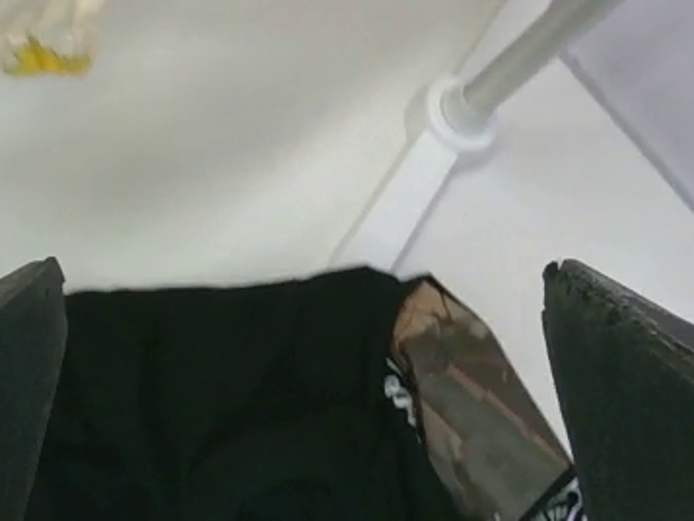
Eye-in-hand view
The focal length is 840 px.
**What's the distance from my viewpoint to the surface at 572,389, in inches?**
5.4

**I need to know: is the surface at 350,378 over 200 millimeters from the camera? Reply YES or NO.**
YES

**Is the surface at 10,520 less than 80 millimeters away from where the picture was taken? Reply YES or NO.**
NO

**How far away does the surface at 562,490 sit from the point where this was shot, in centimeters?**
41.4

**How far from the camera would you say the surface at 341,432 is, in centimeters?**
43.0

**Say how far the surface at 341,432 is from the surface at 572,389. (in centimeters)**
30.3

